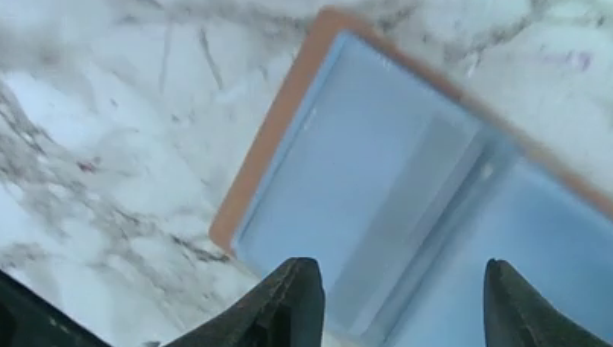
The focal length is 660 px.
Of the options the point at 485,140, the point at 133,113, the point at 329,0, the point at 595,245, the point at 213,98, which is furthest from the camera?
the point at 133,113

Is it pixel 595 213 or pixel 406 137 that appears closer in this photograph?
pixel 595 213

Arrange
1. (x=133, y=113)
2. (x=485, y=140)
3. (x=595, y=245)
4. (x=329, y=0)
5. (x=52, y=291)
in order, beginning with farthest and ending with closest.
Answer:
(x=52, y=291)
(x=133, y=113)
(x=329, y=0)
(x=485, y=140)
(x=595, y=245)

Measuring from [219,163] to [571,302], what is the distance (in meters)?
0.148

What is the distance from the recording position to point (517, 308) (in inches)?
4.16

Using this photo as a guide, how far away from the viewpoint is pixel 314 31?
0.242 metres

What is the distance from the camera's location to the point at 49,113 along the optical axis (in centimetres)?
32.4

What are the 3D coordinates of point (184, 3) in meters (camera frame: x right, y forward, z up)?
(-0.046, 0.274, 0.067)

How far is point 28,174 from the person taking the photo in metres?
0.338

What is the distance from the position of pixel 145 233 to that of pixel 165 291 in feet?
0.087

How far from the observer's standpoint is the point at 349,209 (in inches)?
9.17

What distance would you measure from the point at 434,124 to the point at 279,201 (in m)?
0.071

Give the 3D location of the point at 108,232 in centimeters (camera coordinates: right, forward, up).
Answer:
(-8.6, 31.3, -2.6)

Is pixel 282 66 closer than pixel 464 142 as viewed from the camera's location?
No

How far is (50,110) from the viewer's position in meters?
0.324

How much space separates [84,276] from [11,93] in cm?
9.3

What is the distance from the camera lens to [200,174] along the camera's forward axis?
28.0 cm

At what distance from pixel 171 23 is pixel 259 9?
0.143 ft

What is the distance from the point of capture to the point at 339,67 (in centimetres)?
22.9

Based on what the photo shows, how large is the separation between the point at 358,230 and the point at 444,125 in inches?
1.95

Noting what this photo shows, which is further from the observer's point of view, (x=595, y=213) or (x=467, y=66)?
(x=467, y=66)

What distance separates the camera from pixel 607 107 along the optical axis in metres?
0.189

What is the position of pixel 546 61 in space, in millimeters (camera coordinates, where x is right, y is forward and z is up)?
(75, 198, 35)
